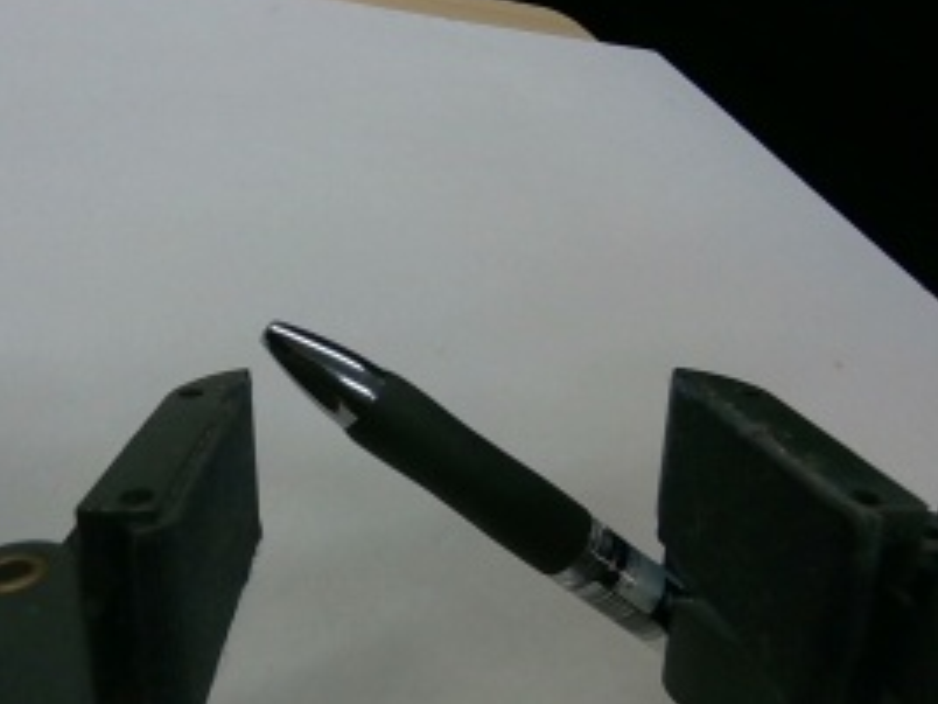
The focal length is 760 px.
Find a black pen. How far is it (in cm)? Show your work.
Position in the image: (397, 422)
Edges: (449, 503), (489, 446)
Apparent span = sqrt((489 - 449)^2 + (503 - 446)^2) = 70 px
True span: about 1.0 cm
Distance = focal length * true span / apparent span = 760 * 1.0 / 70 = 10.9 cm
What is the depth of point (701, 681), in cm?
10.9
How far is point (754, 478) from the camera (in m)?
0.081
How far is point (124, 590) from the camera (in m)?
0.069
